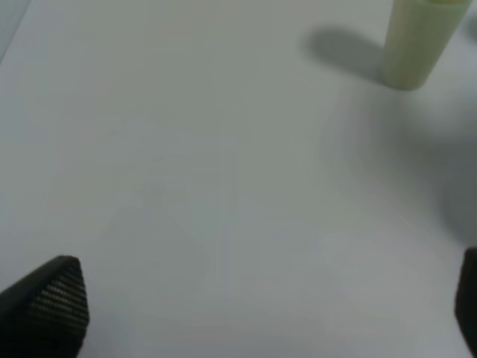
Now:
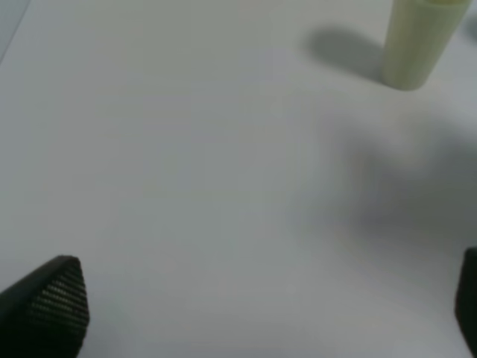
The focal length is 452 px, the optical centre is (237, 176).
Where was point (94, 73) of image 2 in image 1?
[93, 73]
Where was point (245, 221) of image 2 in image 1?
[246, 221]
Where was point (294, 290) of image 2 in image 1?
[296, 291]
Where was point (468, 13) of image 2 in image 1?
[468, 13]
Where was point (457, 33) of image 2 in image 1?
[457, 33]
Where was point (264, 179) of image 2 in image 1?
[265, 179]
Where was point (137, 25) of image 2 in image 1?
[136, 26]
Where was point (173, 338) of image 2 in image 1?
[174, 340]
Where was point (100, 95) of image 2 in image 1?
[100, 95]
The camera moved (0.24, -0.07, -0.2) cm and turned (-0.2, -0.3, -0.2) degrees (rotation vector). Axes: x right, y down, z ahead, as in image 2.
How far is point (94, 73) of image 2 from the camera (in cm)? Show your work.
Same point in image 1: (93, 73)
Lens distortion: small
Without the rotation = (93, 73) rotated by (0.2, 0.3, 0.2) degrees = (96, 71)
Shift in x = 96 − 94 = 2 px, too small to triangulate
Depth ≈ 49.1 cm
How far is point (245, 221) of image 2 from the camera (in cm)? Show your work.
Same point in image 1: (246, 221)
Lens distortion: small
Without the rotation = (246, 221) rotated by (0.2, 0.3, 0.2) degrees = (248, 219)
Shift in x = 248 − 245 = 3 px, too small to triangulate
Depth ≈ 36.9 cm
